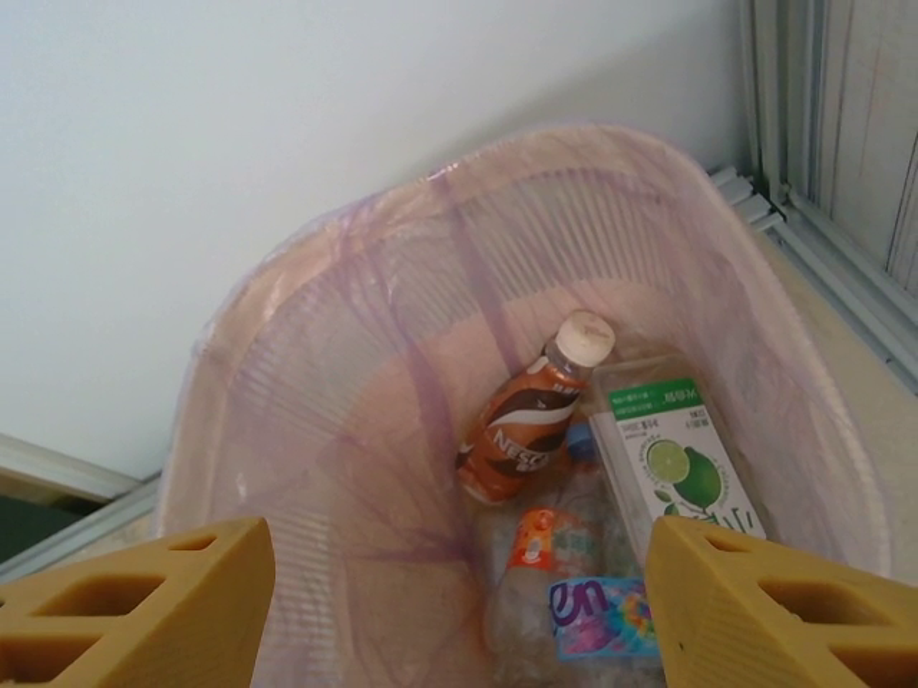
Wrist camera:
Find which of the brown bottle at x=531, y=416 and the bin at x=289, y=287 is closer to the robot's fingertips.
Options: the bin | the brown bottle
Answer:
the bin
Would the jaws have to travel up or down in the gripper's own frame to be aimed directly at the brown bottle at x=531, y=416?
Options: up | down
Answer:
down
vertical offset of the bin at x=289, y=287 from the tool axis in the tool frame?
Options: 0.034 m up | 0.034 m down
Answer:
0.034 m down
